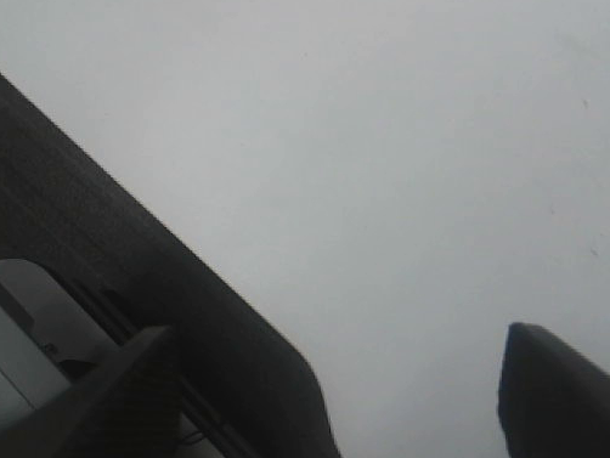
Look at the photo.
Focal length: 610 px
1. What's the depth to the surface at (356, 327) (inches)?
12.4 inches
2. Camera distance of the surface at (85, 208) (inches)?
38.8 inches
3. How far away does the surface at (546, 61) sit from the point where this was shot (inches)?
13.0 inches
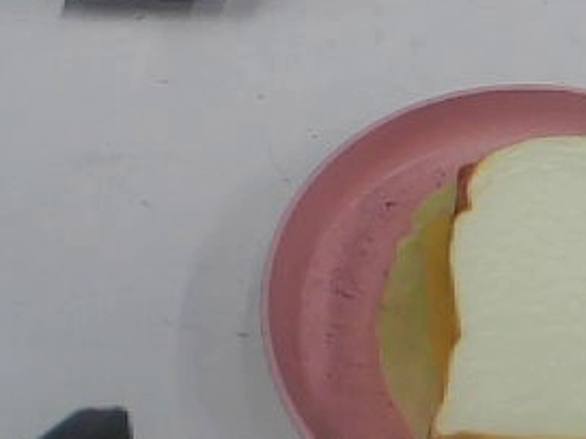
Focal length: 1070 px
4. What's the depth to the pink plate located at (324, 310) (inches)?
16.5 inches
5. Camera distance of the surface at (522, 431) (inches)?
13.1 inches
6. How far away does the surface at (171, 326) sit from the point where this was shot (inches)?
16.9 inches
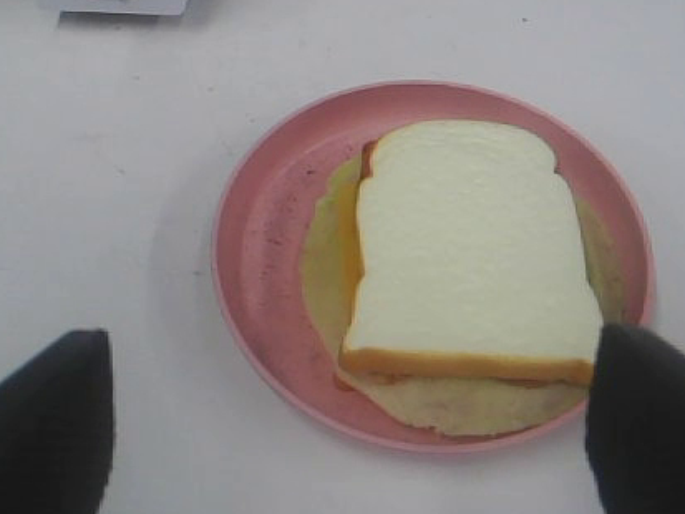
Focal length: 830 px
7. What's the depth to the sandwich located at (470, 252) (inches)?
14.3 inches
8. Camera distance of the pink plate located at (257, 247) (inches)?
16.5 inches
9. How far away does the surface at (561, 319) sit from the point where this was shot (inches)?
13.7 inches
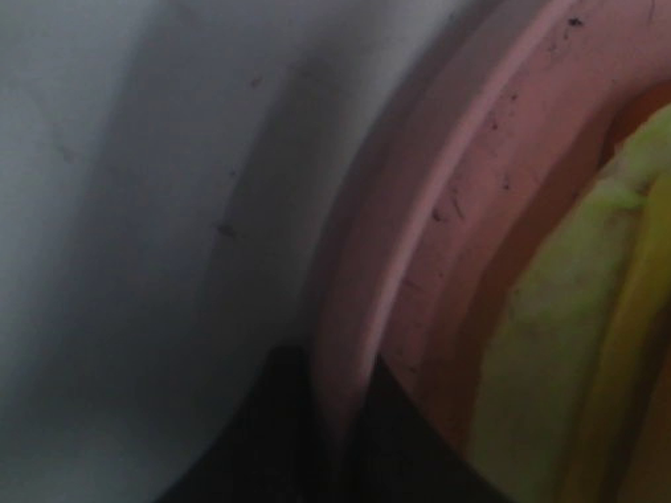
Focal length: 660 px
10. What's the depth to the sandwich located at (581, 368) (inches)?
5.0 inches
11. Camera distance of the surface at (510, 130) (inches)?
5.0 inches
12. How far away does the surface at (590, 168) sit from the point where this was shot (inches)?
5.2 inches
